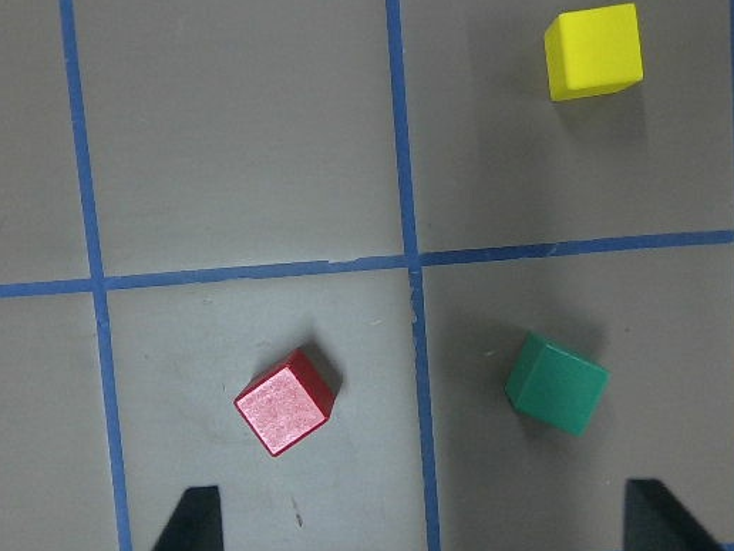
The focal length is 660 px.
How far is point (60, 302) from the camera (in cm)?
50.3
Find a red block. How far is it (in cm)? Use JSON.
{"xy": [285, 403], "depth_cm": 45.0}
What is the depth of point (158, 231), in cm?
49.6
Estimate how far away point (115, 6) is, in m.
0.484
